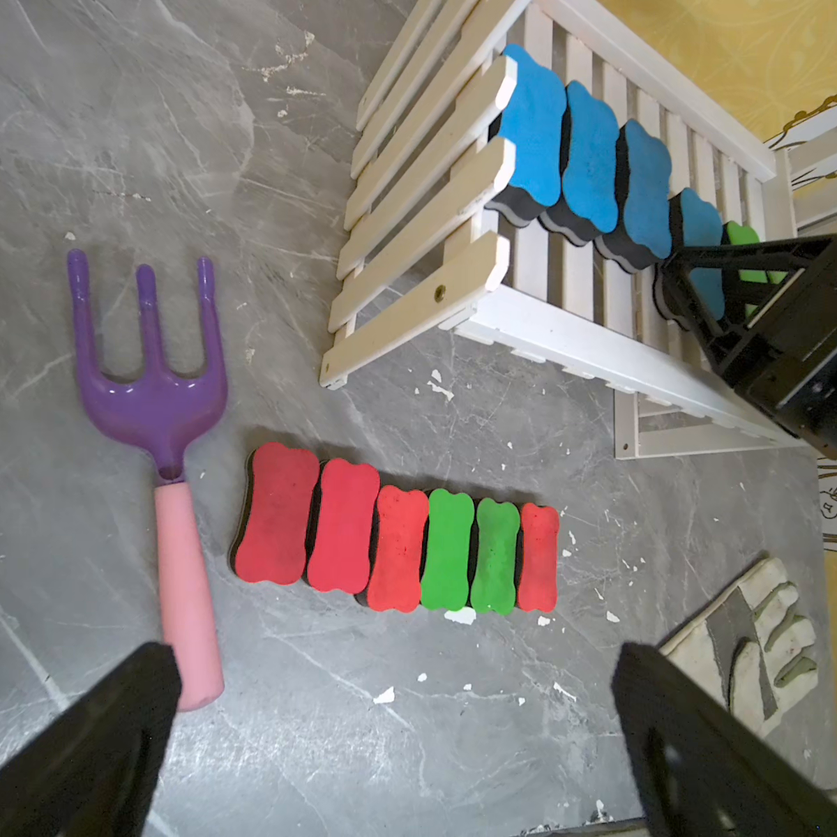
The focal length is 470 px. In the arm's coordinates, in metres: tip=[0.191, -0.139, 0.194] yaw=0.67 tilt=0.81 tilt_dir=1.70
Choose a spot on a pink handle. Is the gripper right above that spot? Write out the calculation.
Pink handle: pixel (188, 600)
Going straight down, the gripper lands at: (225, 566)
Offset right in the picture ≈ -0.020 m
Offset up in the picture ≈ -0.012 m
Picture right, in the arm's axes = (cos(yaw), sin(yaw)) = (cos(0.67), sin(0.67)) = (0.784, 0.621)
Picture up, in the arm's axes = (-sin(yaw), cos(yaw)) = (-0.621, 0.784)
Move = offset right × picture right + offset up × picture up = -0.020 × (0.784, 0.621) + (-0.012) × (-0.621, 0.784) = (-0.008, -0.022) m
Goal = tip + move = (0.191, -0.139) + (-0.008, -0.022) = (0.183, -0.161) m
Length of the move = √((-0.008)² + (-0.022)²) = 0.023 m
Lined up (within 0.02 m)? 0.023 ≥ 0.02, so no
